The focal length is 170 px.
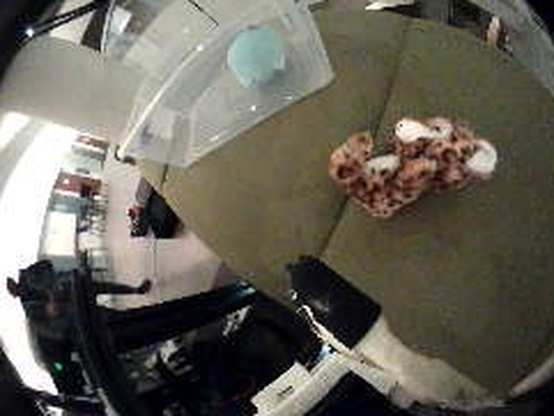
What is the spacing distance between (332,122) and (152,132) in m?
0.31

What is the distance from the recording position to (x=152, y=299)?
147.2 centimetres

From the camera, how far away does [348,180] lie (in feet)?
0.52

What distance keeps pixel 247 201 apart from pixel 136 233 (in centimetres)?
187.7

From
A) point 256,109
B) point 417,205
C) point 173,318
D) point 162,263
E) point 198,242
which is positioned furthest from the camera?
point 162,263

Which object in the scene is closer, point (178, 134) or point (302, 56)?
point (302, 56)

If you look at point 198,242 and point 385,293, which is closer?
point 385,293

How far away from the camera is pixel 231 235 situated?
1.114 feet

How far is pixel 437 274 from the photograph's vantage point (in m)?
0.16

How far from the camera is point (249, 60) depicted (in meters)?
0.18

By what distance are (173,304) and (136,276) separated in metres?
2.38

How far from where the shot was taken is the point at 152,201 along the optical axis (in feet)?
4.57

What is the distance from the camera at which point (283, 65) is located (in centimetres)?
19.9

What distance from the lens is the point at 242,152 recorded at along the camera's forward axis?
0.34m

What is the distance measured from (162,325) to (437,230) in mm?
411

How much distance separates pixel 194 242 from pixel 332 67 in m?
1.23

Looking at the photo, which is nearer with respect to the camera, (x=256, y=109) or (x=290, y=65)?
(x=290, y=65)

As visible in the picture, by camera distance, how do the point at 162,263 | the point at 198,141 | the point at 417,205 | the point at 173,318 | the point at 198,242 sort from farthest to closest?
the point at 162,263
the point at 198,242
the point at 198,141
the point at 173,318
the point at 417,205

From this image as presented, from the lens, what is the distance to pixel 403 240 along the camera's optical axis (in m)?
0.19

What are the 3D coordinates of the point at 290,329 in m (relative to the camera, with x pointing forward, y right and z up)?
(0.367, 0.030, -0.300)

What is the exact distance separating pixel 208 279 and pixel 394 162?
3.822 ft

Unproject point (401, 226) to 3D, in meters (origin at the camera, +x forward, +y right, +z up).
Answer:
(0.192, 0.161, -0.024)

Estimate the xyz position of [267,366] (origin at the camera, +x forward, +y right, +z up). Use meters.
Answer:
(0.369, -0.033, -0.440)
